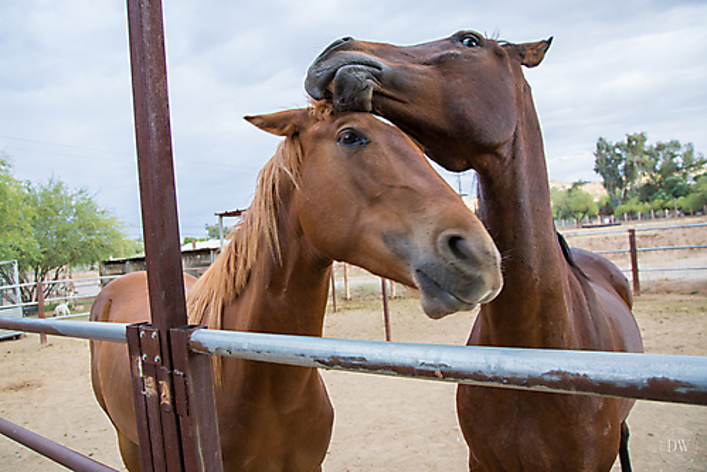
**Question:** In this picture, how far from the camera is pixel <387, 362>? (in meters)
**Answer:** about 0.744 m

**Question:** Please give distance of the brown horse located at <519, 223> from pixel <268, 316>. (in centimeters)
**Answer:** about 80.0 cm

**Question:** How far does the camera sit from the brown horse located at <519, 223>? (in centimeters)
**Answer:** about 133.2 cm

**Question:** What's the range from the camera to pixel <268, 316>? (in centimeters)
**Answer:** about 150.5 cm

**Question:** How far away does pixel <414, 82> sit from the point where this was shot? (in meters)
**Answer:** about 1.227 m

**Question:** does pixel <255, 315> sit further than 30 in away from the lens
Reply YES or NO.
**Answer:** YES

